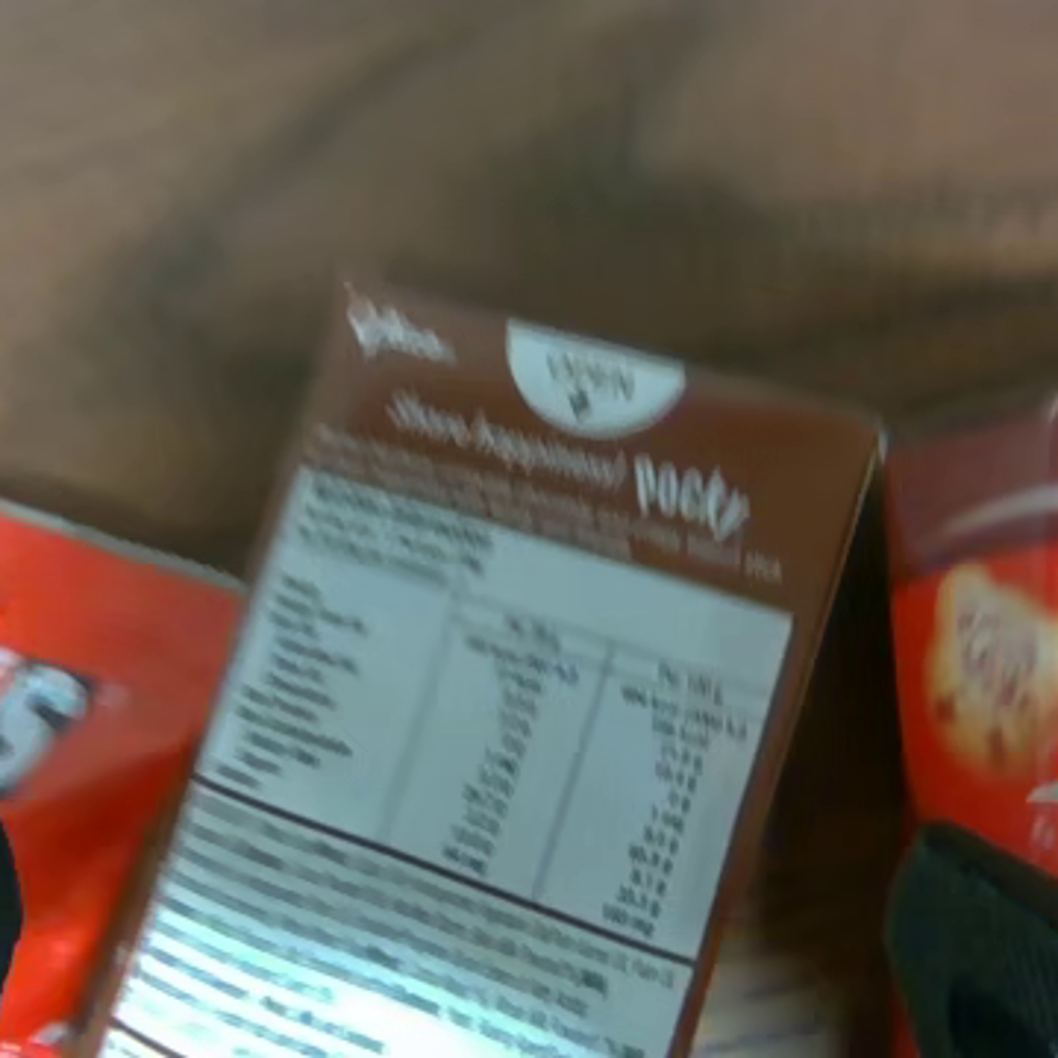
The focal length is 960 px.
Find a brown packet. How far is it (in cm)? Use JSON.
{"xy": [565, 512], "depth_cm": 13.3}
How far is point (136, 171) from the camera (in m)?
0.19
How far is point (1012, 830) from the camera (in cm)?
10.7
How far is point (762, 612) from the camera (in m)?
0.13
